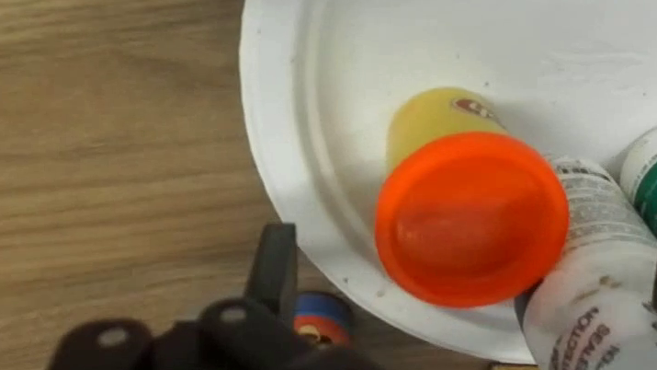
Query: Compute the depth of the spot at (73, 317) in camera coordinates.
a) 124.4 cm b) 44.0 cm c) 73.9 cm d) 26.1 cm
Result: d
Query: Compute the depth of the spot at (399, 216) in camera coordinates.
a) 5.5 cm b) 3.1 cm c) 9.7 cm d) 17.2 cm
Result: d
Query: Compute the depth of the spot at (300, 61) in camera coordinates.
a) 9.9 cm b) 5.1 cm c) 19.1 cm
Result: c
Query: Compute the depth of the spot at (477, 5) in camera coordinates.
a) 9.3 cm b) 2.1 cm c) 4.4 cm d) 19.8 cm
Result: d
